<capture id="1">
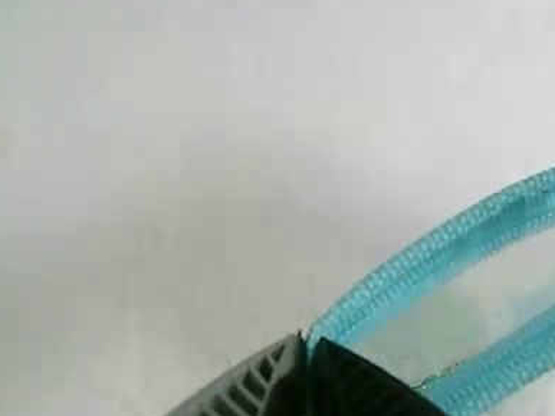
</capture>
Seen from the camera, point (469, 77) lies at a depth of 14.4 in.
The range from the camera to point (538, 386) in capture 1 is 12.0 in.
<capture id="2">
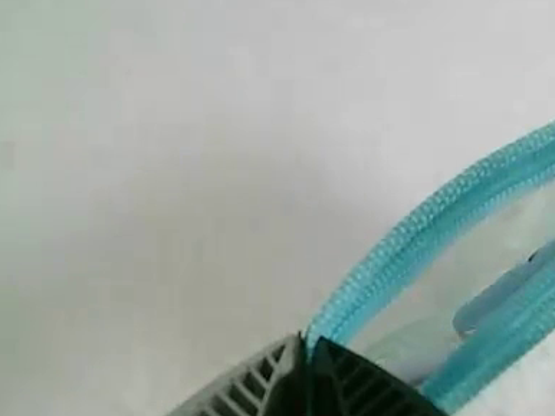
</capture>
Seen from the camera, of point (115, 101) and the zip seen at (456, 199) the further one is point (115, 101).
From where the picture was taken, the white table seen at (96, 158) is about 14.8 in away.
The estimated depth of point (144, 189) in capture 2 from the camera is 14.4 in.
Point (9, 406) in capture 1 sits 12.9 in from the camera.
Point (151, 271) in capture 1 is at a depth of 13.5 in.
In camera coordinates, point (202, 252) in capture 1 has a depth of 13.6 in.
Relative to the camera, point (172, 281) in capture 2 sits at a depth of 13.5 in.
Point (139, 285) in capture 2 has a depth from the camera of 13.6 in.
